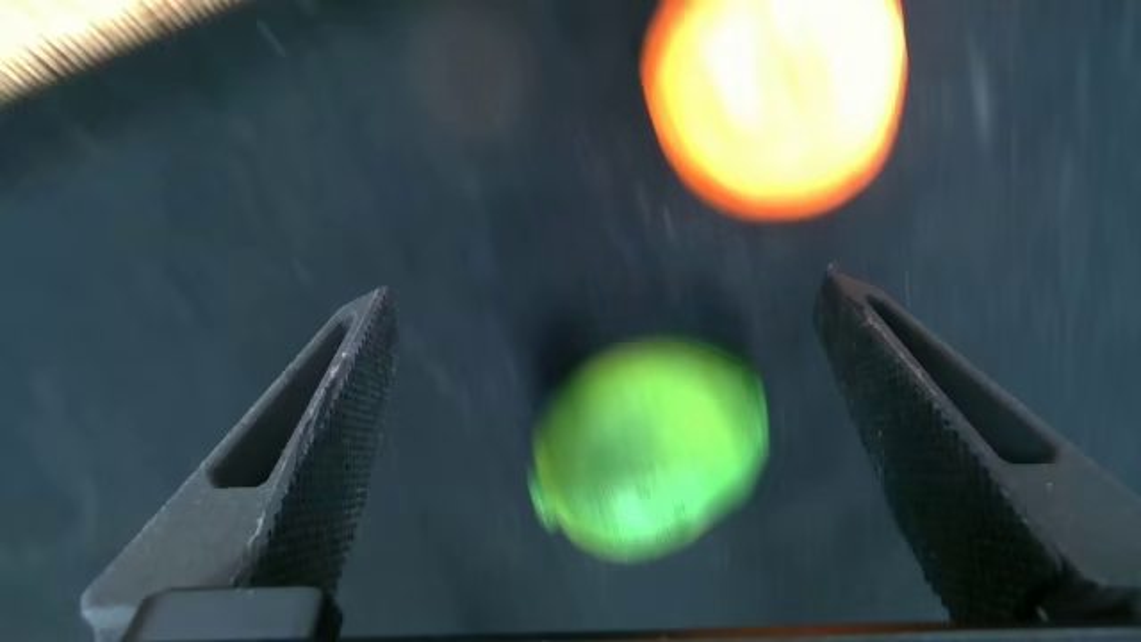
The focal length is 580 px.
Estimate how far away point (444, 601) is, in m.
0.24
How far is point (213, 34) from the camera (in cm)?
18.7
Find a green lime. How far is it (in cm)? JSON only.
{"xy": [651, 436], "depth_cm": 16.9}
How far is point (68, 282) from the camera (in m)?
0.20
